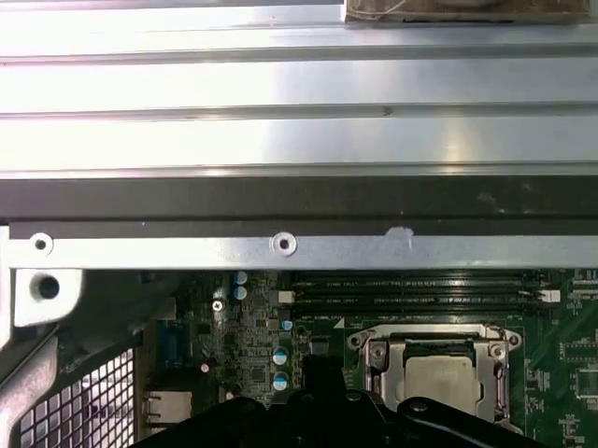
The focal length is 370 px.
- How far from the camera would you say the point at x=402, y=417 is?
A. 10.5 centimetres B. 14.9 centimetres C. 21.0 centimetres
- A.
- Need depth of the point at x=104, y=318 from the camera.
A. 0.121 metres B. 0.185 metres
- A.
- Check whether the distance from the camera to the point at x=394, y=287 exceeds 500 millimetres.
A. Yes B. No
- B.
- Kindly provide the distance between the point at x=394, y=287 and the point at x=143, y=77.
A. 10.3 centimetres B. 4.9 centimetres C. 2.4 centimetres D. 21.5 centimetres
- D.
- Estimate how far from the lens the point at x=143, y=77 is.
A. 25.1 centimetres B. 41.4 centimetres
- A.
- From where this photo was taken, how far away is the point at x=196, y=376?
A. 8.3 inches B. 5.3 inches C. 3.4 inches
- A.
